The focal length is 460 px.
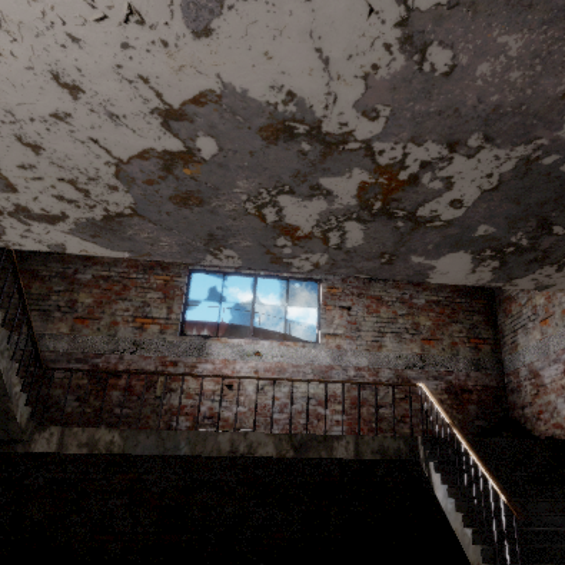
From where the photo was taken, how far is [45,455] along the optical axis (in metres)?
7.74

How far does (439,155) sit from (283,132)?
104 cm

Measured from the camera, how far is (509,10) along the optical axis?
6.68 ft

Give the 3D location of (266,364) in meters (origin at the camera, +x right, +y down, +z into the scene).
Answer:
(-0.24, 1.50, 8.45)

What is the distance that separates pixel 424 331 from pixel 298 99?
7042mm

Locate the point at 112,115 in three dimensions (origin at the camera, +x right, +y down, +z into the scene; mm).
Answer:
(-996, -1002, 2942)

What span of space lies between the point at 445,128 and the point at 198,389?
6641mm

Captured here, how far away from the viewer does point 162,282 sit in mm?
8995

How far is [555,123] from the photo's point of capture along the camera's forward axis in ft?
8.57

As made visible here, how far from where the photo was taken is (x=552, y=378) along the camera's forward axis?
6987 mm

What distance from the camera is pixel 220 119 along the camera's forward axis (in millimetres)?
2880

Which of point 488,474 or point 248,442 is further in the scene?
point 248,442

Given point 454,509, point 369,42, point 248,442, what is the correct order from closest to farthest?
1. point 369,42
2. point 454,509
3. point 248,442

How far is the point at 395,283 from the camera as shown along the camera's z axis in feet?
30.2

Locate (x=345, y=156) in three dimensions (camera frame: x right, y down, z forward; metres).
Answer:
(0.44, -0.84, 3.08)

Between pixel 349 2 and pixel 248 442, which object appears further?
pixel 248 442

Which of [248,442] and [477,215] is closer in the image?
[477,215]

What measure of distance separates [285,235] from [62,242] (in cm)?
210

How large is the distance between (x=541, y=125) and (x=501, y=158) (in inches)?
13.4

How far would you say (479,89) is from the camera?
245cm

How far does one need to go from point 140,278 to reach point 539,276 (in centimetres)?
695

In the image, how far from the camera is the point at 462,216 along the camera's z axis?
3611 millimetres

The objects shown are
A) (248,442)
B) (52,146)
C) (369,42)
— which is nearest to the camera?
(369,42)
